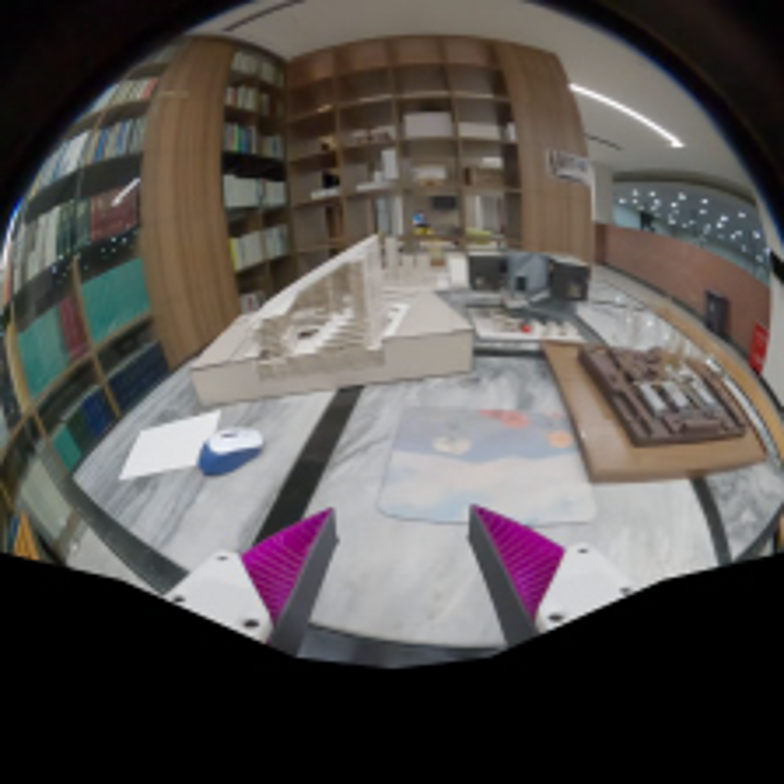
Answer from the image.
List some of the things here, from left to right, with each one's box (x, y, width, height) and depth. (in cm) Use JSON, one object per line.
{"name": "white paper sheet", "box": [119, 410, 101, 70], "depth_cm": 43.0}
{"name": "white architectural model", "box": [192, 238, 280, 168], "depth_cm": 50.1}
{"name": "blue and white mouse", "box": [200, 427, 62, 49], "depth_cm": 37.4}
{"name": "colorful mouse pad", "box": [378, 406, 217, 119], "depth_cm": 35.5}

